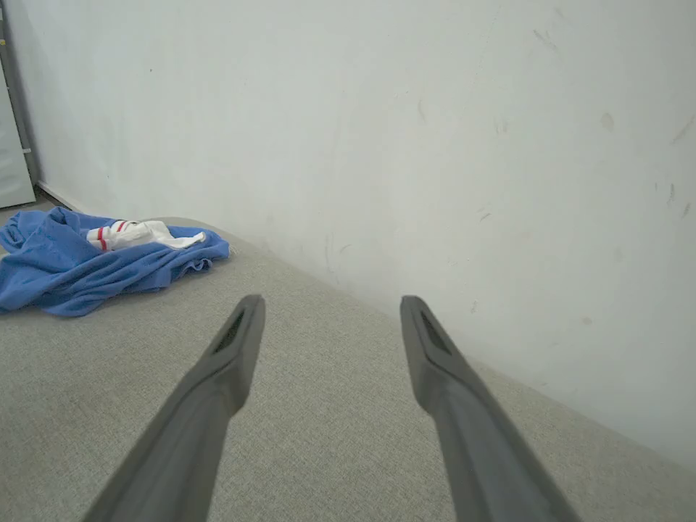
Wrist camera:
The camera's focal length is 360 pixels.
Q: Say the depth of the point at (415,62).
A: 447 millimetres
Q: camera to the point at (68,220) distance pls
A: 364 millimetres
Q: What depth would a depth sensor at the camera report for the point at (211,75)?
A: 657 millimetres
